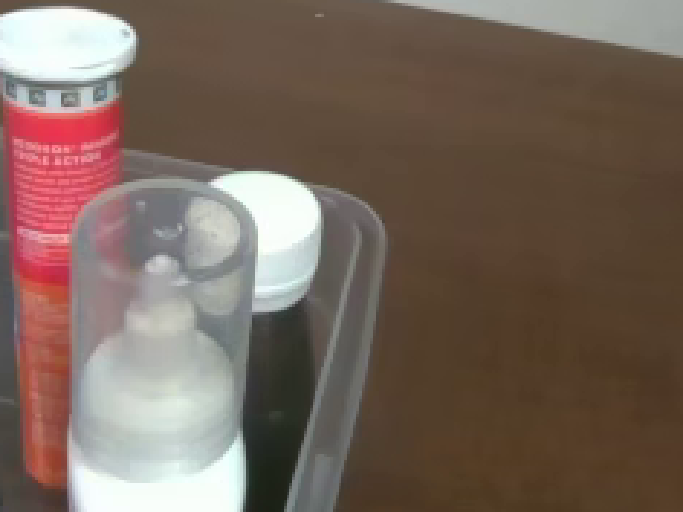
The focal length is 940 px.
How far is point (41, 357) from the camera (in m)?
0.246
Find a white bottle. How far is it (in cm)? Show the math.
Location: (154, 438)
Edge pixels: (70, 433), (238, 433)
Size in the image = 238 - 70 = 168 px
Real size: about 2.9 cm
Distance from the camera = focal length * real size / size in the image = 940 * 2.9 / 168 = 16.2 cm
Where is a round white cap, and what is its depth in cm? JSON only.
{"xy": [44, 47], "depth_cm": 21.4}
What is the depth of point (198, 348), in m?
0.160
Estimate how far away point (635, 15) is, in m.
0.620
